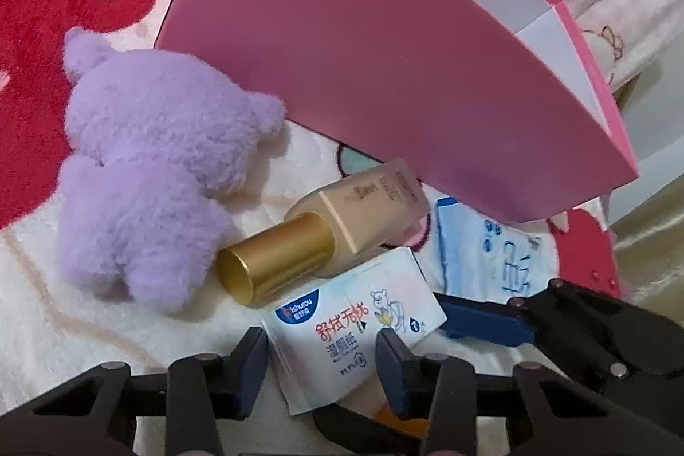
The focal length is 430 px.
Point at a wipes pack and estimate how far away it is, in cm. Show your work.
Pixel: (321, 333)
Endpoints: (324, 281), (372, 374)
Size in the image = √((372 − 324)² + (374 − 281)²) = 105 px
Actual size ≈ 4.1 cm
Depth = focal length × actual size / size in the image = 430 × 4.1 / 105 = 16.8 cm
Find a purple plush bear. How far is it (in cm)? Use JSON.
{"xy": [162, 134], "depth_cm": 13.5}
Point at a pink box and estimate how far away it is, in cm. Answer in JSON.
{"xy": [423, 46], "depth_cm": 16.2}
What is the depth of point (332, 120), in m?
0.214
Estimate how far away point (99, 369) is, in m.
0.091
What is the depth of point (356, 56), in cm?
17.2
